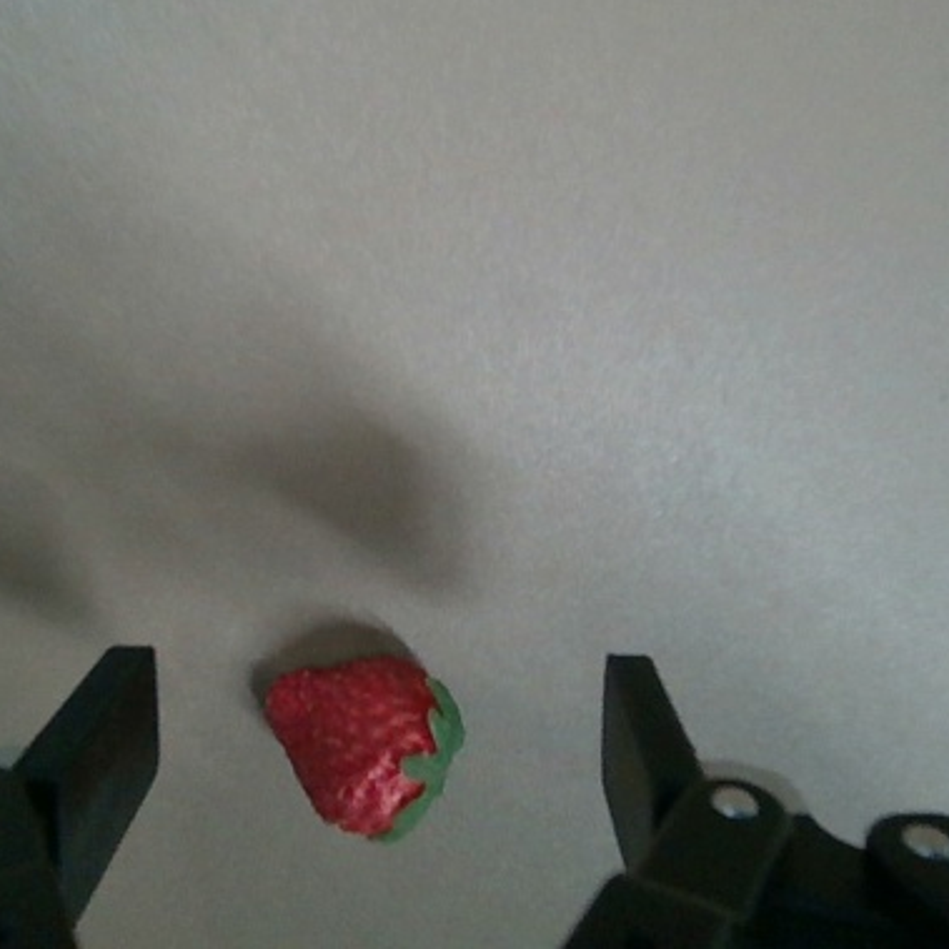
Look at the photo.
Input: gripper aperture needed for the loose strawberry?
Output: 30 mm
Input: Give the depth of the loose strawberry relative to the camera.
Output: 169 mm
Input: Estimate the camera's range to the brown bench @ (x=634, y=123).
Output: 182 mm
